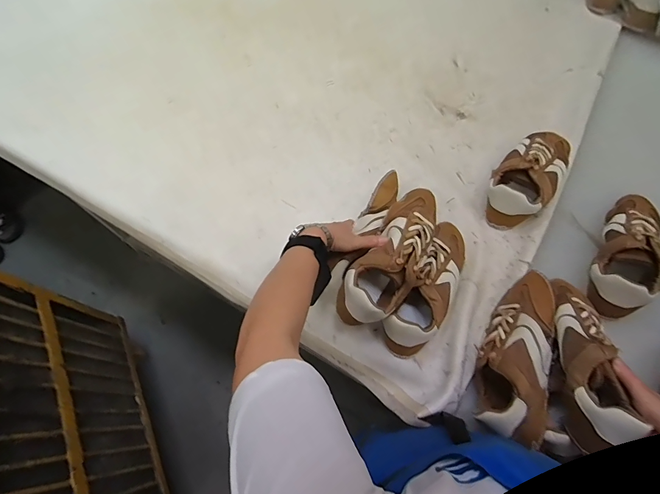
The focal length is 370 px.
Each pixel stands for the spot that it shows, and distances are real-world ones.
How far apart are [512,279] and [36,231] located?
1818 millimetres

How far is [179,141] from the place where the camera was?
0.816 metres

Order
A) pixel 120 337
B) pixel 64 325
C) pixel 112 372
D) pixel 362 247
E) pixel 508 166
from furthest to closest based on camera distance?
pixel 120 337, pixel 112 372, pixel 64 325, pixel 508 166, pixel 362 247

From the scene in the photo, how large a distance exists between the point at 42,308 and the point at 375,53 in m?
1.017

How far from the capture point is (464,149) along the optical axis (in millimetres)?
761

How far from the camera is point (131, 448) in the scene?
3.220ft

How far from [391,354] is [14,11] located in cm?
134.5

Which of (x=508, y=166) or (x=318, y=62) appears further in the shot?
(x=318, y=62)

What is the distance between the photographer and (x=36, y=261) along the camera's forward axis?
1526mm

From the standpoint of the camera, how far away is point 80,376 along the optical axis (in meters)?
0.921

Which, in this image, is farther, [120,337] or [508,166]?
[120,337]

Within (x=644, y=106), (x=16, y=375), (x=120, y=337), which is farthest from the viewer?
(x=120, y=337)

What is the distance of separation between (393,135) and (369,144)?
0.053 metres

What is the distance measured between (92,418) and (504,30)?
135.9cm

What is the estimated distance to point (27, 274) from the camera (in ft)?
4.903

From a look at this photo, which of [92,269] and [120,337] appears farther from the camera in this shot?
[92,269]

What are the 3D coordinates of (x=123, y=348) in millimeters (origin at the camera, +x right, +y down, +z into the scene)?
(-654, 321, 1177)

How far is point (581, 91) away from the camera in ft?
2.633

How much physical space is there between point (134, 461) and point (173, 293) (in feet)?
2.237

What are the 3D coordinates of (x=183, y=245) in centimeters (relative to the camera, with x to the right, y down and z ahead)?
(-26.7, -0.3, 67.9)

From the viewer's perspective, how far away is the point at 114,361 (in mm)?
1102

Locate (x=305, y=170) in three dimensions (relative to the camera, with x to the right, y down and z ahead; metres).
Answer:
(-0.050, -0.156, 0.761)

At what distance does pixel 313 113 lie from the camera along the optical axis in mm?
825
